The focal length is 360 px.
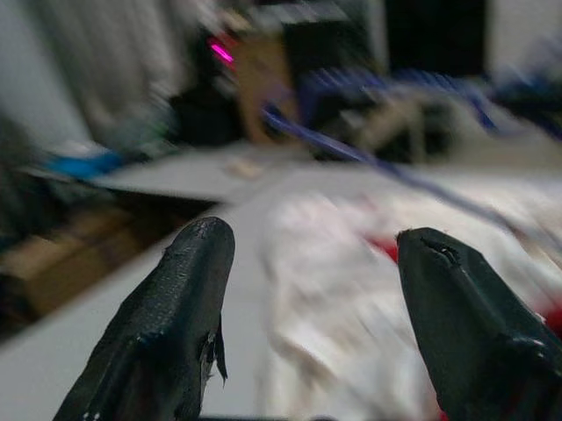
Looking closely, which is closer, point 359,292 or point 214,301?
point 214,301

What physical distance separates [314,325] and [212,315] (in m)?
0.26

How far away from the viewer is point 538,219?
0.46 m

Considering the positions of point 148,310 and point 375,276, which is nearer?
point 148,310

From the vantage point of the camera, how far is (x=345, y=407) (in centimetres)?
26.8

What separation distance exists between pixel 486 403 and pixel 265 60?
104.7 cm

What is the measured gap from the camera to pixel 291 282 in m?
0.39

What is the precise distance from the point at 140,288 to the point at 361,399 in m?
0.25

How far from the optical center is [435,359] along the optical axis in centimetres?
8.1

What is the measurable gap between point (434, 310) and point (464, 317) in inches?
0.50

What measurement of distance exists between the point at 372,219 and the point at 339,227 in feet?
0.29

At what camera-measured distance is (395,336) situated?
293 millimetres

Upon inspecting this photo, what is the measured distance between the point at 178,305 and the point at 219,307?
28 mm

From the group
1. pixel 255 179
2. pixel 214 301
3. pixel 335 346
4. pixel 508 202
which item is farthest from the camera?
pixel 255 179

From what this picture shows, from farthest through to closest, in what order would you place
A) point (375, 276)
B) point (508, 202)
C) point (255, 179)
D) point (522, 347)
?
1. point (255, 179)
2. point (508, 202)
3. point (375, 276)
4. point (522, 347)

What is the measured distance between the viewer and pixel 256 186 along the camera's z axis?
32.91 inches

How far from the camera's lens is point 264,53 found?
990mm

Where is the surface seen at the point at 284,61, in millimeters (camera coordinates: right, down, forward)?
(2, -404, 961)

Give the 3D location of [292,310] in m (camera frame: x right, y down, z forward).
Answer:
(0.009, 0.096, 0.351)

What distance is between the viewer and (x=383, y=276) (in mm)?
366

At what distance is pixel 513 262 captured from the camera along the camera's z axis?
40.5cm

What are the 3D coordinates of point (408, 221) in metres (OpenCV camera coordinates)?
(0.171, 0.013, 0.490)

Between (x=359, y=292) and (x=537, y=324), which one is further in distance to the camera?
(x=359, y=292)
